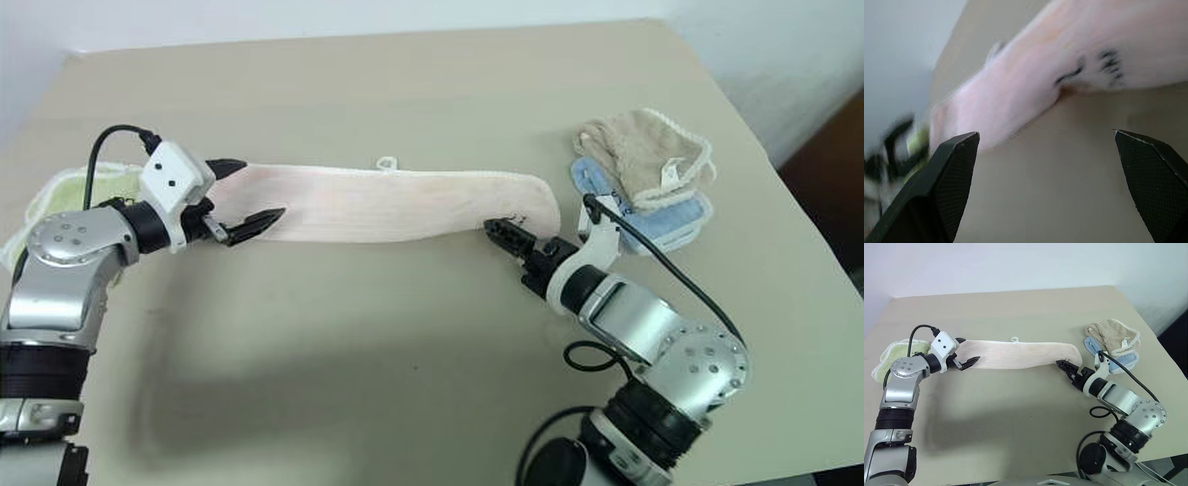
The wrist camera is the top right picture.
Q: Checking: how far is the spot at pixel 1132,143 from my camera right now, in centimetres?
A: ~8.1 cm
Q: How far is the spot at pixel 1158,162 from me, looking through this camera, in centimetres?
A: ~6.7 cm
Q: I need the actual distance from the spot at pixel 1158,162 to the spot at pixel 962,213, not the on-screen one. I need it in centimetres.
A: ~7.3 cm
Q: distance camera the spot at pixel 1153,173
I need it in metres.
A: ~0.069 m
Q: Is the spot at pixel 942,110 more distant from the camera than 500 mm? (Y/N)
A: N
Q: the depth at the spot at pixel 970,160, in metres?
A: ~0.086 m
